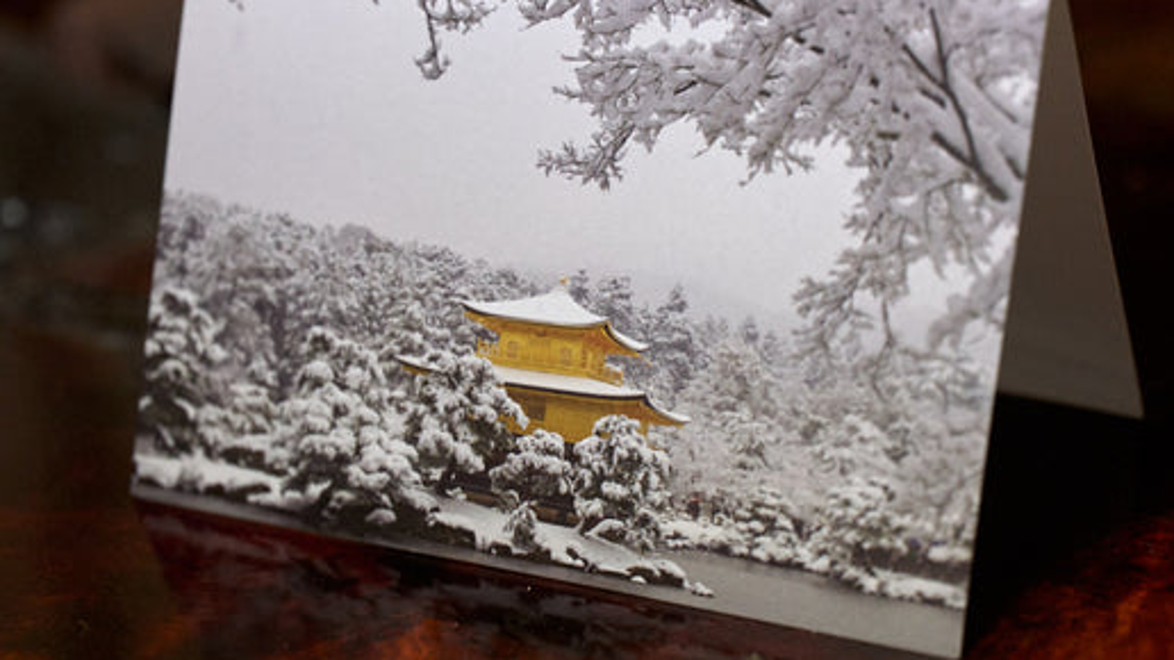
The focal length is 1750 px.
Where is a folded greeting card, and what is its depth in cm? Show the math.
Location: (619, 244)
Edges: (169, 183), (1118, 312)
Apparent size = sqrt((1118 - 169)**2 + (312 - 183)**2) = 958 px
Actual size ~ 17.5 cm
Distance = focal length * actual size / apparent size = 1750 * 17.5 / 958 = 32.0 cm
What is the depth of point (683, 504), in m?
0.317
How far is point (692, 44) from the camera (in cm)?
31.4
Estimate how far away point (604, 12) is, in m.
0.319
